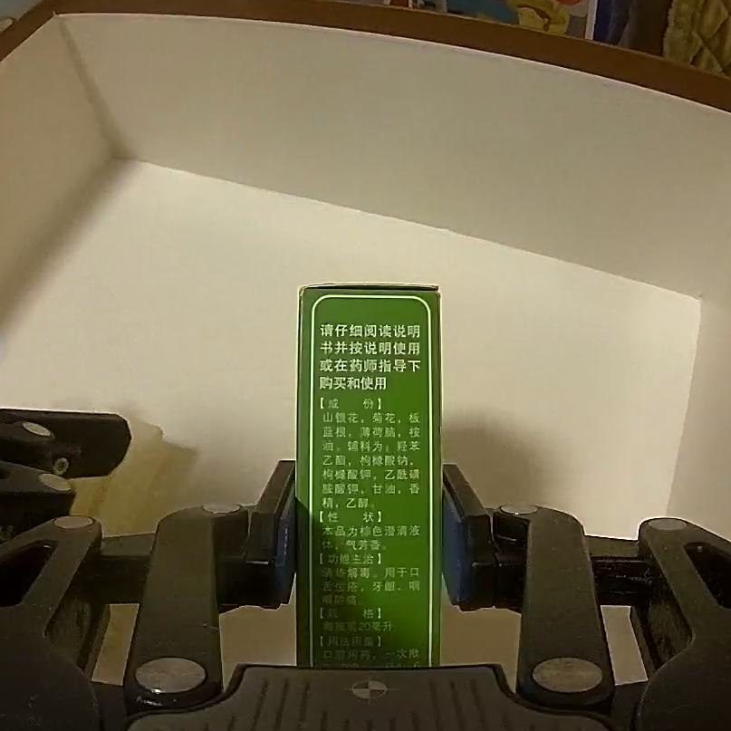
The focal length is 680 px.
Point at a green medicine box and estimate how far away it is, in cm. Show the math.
Location: (367, 477)
Opposite edges: (296, 476), (439, 476)
Size in pixels = 439 - 296 = 143 px
True size ≈ 2.7 cm
Distance from the camera = focal length · true size / size in pixels = 680 · 2.7 / 143 = 12.8 cm
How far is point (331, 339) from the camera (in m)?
0.129
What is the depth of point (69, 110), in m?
0.333
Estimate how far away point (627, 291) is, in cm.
29.3
